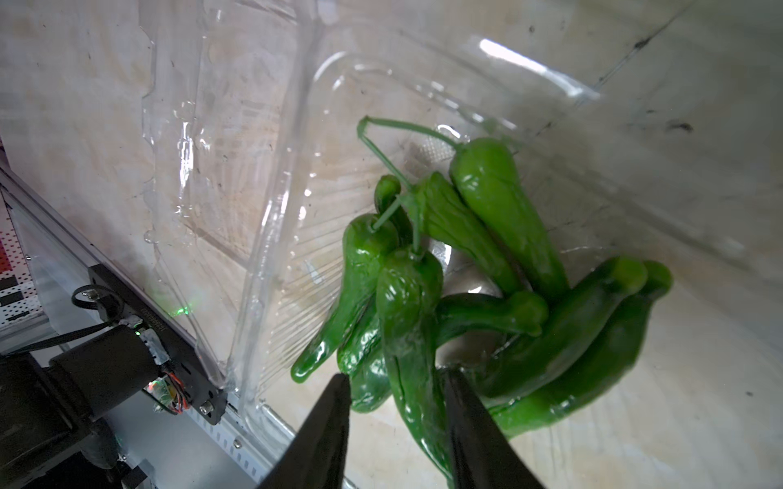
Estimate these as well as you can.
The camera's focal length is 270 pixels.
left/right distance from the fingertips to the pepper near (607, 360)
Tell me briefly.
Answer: Probably 6.9 centimetres right.
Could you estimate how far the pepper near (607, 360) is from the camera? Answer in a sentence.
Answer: That's 8.8 centimetres.
